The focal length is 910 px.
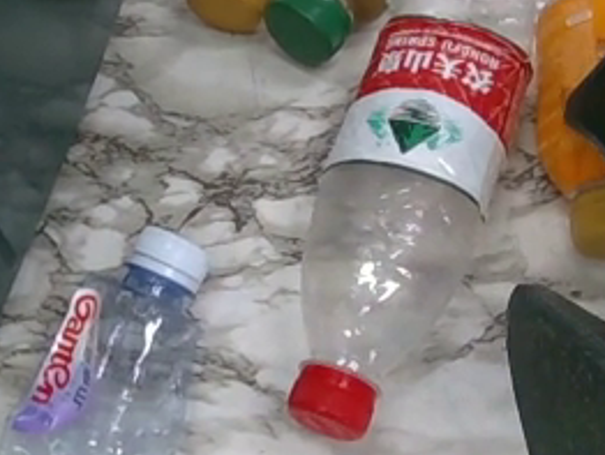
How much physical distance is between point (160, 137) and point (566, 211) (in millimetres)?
193

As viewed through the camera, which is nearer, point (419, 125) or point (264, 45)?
point (419, 125)

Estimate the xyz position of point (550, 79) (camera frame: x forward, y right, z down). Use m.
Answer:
(0.396, 0.108, -0.065)

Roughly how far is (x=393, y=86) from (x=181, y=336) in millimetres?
137

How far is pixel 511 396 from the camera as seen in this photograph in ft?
1.234

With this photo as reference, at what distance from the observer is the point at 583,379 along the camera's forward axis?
0.375 feet

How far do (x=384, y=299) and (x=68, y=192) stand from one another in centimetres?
16.5

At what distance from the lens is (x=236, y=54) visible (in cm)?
45.5

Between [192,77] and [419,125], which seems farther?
[192,77]

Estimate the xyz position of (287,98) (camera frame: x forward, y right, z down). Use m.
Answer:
(0.442, -0.008, -0.063)

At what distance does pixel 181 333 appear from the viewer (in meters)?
0.369

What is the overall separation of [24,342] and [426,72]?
208 millimetres

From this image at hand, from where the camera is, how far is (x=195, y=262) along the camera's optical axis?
36.6cm

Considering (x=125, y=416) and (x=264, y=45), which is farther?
(x=264, y=45)

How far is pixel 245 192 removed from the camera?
420 mm

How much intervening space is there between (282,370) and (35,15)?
0.573 ft

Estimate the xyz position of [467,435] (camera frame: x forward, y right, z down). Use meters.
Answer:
(0.369, 0.066, 0.083)

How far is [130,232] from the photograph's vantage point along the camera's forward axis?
1.354 feet

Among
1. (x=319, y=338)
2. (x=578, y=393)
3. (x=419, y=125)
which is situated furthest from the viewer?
(x=419, y=125)

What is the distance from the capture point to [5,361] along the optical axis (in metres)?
0.387

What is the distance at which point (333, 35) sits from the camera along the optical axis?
419mm

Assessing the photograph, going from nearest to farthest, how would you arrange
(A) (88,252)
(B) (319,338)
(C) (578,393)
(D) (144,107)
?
(C) (578,393) < (B) (319,338) < (A) (88,252) < (D) (144,107)

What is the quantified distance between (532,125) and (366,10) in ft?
0.316
